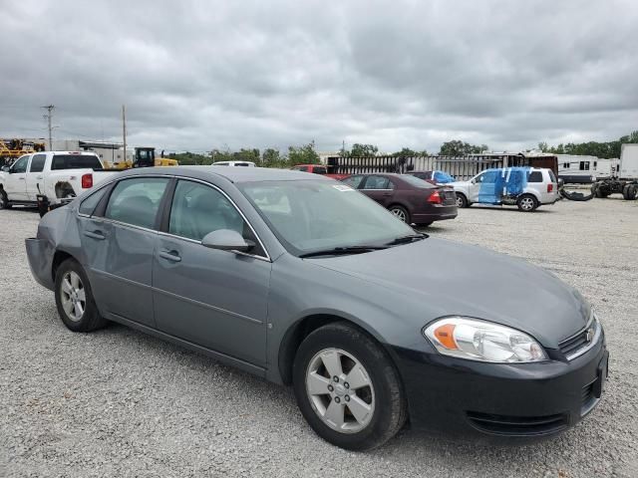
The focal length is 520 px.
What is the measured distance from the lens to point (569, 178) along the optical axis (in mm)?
51594

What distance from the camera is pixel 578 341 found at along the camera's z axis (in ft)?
8.93

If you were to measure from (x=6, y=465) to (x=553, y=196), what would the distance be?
67.9 ft

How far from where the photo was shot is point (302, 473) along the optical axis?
2.62 m

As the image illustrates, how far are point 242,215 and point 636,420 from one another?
108 inches

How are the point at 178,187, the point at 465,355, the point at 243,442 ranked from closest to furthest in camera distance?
the point at 465,355 → the point at 243,442 → the point at 178,187

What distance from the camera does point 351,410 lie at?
274cm

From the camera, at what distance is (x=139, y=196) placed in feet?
13.6

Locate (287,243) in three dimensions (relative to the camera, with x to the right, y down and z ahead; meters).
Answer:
(-0.19, 0.03, 3.19)

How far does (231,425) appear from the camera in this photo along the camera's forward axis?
3.09m

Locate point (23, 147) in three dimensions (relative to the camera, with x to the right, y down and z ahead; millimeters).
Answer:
(-20705, -6390, 36344)

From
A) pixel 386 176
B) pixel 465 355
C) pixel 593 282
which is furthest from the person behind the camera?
pixel 386 176

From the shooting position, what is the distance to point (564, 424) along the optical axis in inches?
99.2

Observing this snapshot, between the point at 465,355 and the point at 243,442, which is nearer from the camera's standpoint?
the point at 465,355

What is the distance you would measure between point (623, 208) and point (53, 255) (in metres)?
24.5

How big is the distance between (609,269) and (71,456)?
792cm

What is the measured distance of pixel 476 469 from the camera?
2.68m

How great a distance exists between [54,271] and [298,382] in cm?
296

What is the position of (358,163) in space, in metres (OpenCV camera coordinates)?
(2.84, -5.43, 37.44)

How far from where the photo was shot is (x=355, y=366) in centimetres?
270

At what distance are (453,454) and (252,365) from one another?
126 cm

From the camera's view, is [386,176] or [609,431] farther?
[386,176]

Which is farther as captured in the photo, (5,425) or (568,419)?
(5,425)
